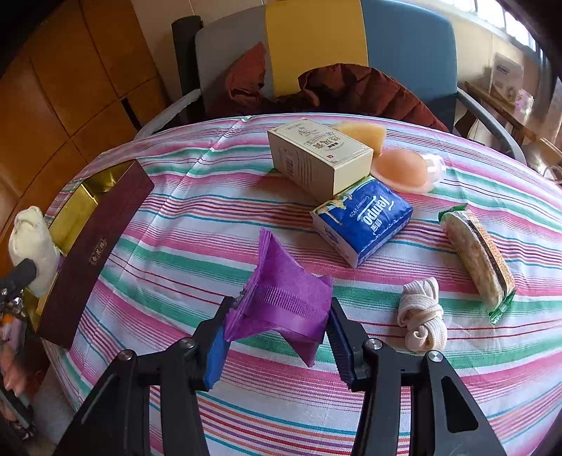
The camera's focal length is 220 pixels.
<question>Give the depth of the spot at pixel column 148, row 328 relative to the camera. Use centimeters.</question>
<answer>15cm</answer>
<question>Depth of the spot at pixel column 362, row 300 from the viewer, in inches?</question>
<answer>6in</answer>
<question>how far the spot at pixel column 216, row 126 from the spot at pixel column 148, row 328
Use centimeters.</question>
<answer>36cm</answer>
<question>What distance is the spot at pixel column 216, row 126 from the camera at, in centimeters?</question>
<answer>36cm</answer>
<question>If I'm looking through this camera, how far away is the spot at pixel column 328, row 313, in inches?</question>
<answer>4in</answer>
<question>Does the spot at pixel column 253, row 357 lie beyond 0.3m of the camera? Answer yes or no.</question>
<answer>no</answer>
